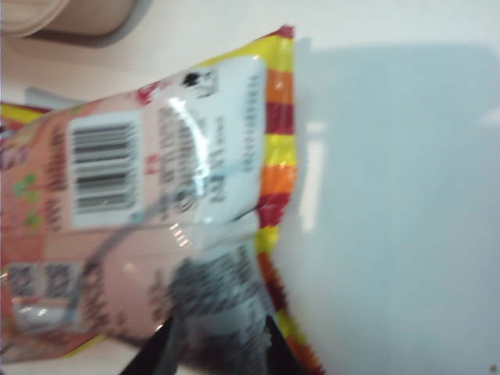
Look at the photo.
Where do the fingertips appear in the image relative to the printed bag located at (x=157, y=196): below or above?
below
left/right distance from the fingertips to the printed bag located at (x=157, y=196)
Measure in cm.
2.3 cm to the left
